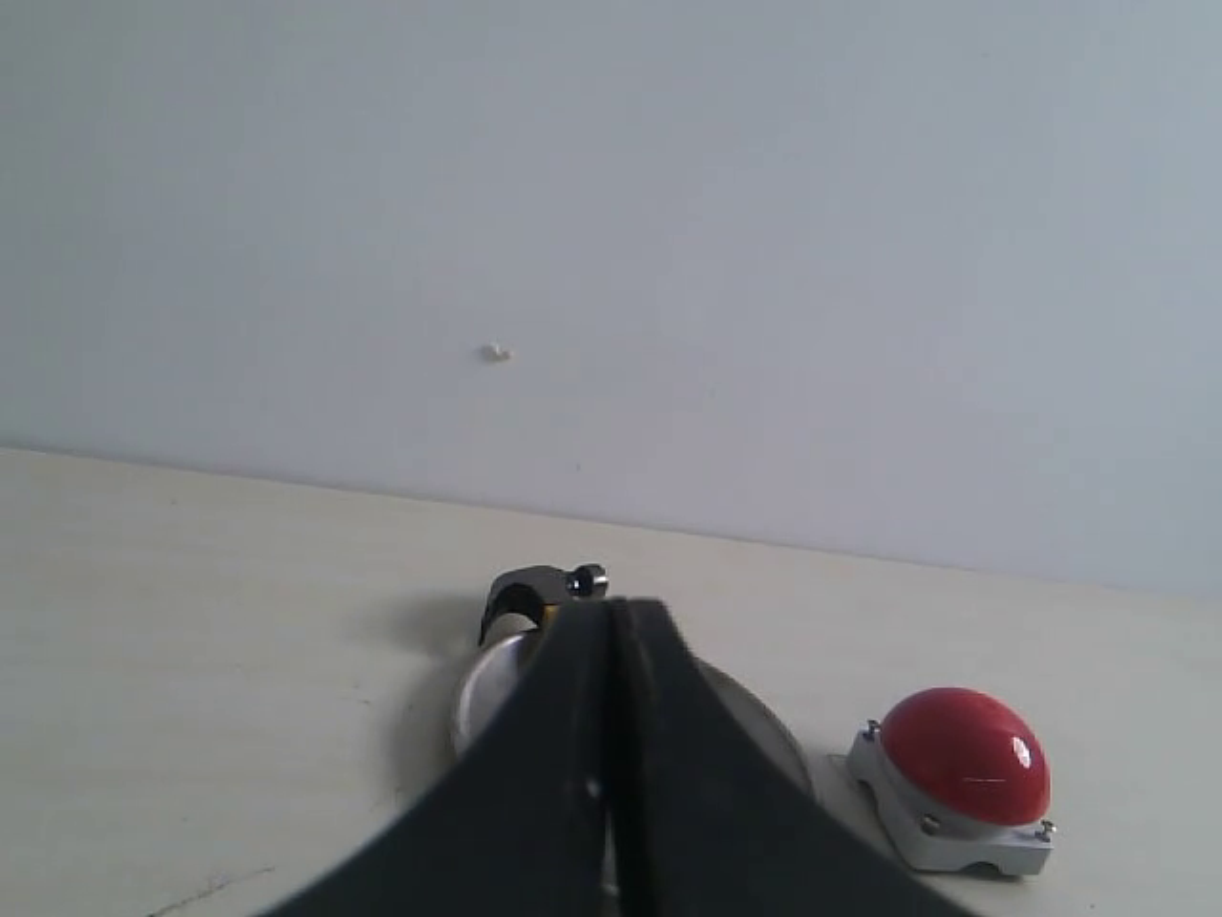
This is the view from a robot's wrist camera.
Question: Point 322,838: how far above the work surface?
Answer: Approximately 0.0 centimeters.

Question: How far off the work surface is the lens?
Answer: Approximately 33.7 centimeters.

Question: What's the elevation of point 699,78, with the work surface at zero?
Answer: Approximately 34.6 centimeters.

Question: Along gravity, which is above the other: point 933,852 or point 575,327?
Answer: Point 575,327.

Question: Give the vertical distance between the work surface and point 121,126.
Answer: Approximately 22.7 centimeters.

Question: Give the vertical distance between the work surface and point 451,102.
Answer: Approximately 29.0 centimeters.

